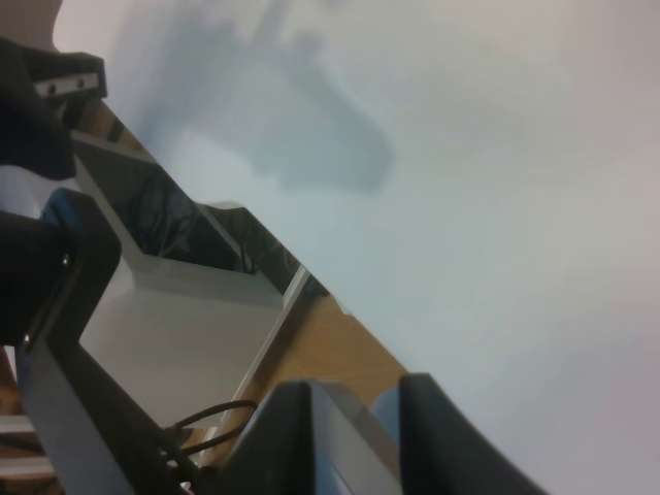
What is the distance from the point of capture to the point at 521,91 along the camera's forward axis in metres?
0.281

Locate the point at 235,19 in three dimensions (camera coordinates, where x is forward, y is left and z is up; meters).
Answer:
(0.460, 0.068, 0.171)

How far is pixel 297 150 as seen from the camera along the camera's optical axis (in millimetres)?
385

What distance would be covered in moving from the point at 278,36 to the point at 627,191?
26.1 centimetres

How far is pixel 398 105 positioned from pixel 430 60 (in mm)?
28

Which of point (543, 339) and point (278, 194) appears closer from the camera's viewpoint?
point (543, 339)

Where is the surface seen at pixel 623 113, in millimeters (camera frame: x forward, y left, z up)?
(246, -116, 54)

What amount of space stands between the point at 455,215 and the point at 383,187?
0.163 ft

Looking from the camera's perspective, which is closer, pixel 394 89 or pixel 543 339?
pixel 543 339

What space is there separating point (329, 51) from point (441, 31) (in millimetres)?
83

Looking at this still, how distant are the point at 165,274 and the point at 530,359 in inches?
37.10

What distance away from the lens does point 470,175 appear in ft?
0.960

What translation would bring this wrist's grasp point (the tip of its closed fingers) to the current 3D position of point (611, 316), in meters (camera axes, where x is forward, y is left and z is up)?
(0.118, -0.103, 0.006)

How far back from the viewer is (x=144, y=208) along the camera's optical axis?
4.084 ft

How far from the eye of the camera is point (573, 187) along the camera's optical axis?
256mm

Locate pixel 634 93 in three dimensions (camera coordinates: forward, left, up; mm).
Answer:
(245, -120, 62)

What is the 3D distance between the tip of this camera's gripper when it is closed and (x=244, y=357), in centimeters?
114.1

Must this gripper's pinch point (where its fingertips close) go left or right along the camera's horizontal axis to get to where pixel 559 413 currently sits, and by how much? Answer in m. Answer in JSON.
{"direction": "right", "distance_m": 0.088}

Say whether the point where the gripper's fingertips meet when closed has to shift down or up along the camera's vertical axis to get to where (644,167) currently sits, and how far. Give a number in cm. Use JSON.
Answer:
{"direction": "up", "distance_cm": 6.2}

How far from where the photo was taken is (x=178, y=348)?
45.76 inches

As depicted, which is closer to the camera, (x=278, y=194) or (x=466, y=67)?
(x=466, y=67)

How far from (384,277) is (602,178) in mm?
116

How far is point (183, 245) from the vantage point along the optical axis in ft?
4.244

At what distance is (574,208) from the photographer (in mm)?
254

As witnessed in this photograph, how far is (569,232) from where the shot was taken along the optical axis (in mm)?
254
